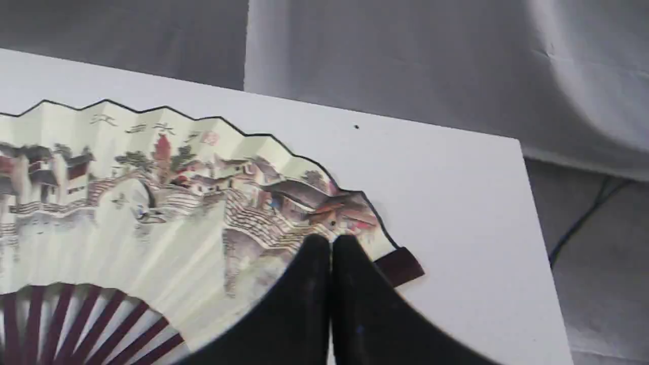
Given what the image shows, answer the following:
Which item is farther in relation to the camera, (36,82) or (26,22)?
(26,22)

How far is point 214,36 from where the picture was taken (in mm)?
1228

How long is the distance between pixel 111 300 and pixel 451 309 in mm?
266

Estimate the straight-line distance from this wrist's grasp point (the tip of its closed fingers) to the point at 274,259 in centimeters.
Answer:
26.6

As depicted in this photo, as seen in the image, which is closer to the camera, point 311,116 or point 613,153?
point 311,116

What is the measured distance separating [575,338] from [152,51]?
4.530 ft

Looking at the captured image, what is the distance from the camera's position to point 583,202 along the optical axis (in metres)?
1.500

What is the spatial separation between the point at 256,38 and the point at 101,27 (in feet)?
1.443

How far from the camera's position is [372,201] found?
440mm

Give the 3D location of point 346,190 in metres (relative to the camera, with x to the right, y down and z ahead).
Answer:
(0.018, 0.031, 0.440)

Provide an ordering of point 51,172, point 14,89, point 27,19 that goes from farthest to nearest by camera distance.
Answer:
point 27,19
point 14,89
point 51,172

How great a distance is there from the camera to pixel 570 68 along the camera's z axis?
1213 mm

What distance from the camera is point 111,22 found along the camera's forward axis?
1266 millimetres

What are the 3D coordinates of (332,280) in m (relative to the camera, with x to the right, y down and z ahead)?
(0.001, 0.026, 0.096)

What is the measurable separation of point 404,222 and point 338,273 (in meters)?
0.347

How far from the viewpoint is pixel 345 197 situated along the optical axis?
0.431 m

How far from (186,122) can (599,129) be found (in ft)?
4.299

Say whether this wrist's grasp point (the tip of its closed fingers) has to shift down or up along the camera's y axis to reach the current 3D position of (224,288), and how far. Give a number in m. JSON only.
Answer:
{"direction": "down", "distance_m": 0.071}

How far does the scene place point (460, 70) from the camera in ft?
4.179

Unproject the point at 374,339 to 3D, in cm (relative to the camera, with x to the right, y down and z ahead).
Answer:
(0.7, 2.6, 6.7)

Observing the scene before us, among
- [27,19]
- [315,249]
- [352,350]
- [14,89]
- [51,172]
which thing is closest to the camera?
[352,350]

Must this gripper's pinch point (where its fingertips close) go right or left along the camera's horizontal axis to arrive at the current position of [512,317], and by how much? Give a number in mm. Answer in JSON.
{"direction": "right", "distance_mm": 154}

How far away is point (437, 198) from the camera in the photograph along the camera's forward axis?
45.5cm

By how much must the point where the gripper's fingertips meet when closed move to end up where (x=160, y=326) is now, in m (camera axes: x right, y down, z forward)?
(-0.120, 0.090, 0.210)

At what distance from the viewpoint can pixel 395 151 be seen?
1.597 ft

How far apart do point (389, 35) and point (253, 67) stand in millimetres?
385

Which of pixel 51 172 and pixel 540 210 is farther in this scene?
pixel 540 210
